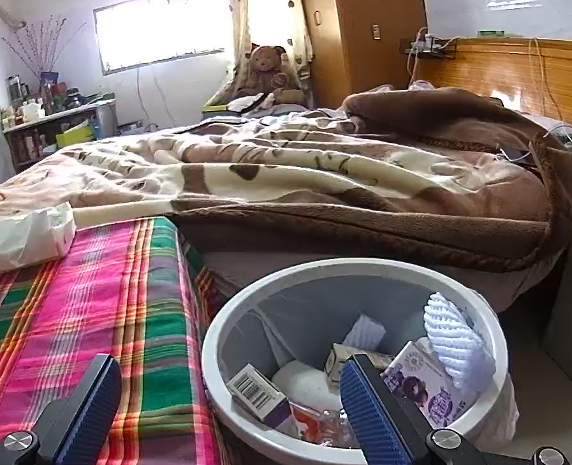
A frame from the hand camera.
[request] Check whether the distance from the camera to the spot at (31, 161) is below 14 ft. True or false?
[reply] true
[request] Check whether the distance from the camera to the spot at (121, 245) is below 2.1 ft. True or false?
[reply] true
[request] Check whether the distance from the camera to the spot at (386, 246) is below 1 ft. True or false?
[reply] false
